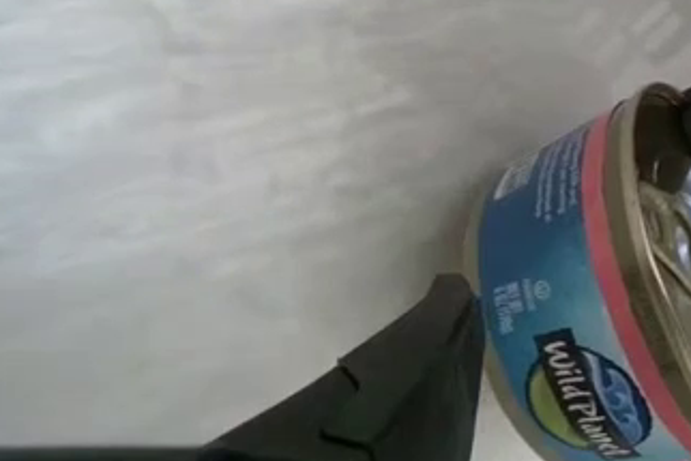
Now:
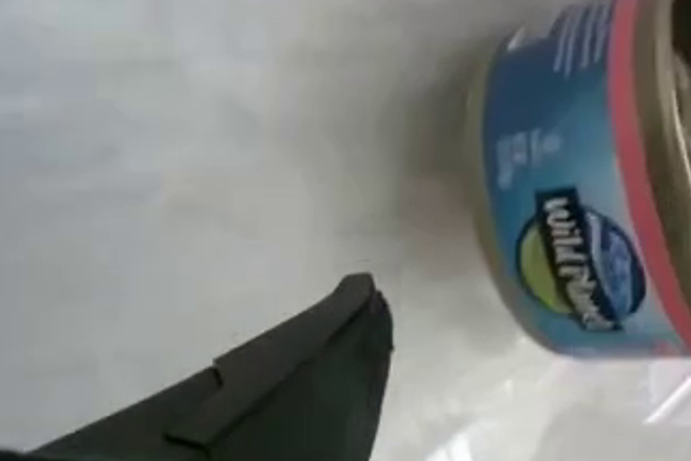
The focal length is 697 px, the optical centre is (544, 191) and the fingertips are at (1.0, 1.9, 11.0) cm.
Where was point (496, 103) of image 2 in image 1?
[488, 256]
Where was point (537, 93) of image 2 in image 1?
[523, 241]
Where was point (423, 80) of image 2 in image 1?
[425, 232]
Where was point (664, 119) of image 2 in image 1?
[638, 257]
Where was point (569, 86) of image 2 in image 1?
[551, 231]
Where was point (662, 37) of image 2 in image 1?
[627, 174]
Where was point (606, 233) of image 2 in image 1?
[604, 370]
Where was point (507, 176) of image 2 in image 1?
[507, 324]
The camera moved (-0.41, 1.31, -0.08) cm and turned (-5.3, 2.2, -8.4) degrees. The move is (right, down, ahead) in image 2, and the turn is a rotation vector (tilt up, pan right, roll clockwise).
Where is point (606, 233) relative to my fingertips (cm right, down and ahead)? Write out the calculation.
In image 1: (604, 370)
Lens distortion: small
Without the rotation = (604, 370) rotated by (5.3, -2.2, 8.4) degrees = (555, 307)
Shift in y = 307 - 233 = 74 px
Pixels from centre = 307 - 191 = 116 px
Depth = (focal length * move down - pixels from centre * move ahead) / shift = (697 * 1.31 - 116 * (-0.08)) / 74 = (913.07 - (-9.28)) / 74 = 922.35 / 74 = 12.5 cm
Right of the camera = (x - centre x) * depth / focal length = (606 - 544) * 12.5 / 697 = 1.1 cm
Down from the camera = (y - centre y) * depth / focal length = (233 - 191) * 12.5 / 697 = 0.8 cm
Offset = (right, down, depth) - fingertips = (1.1, 0.8, 12.5) - (1.0, 1.9, 11.0) = (0.1, -1.1, 1.5) cm
Between the fingers? no
